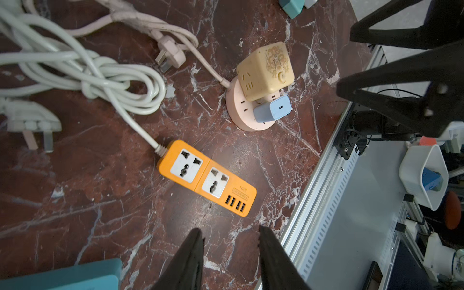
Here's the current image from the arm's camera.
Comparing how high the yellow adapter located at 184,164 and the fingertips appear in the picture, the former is higher.
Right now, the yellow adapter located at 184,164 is 0.142 m from the gripper tips.
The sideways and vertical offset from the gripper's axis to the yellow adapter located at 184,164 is 0.063 m left and 0.034 m down.
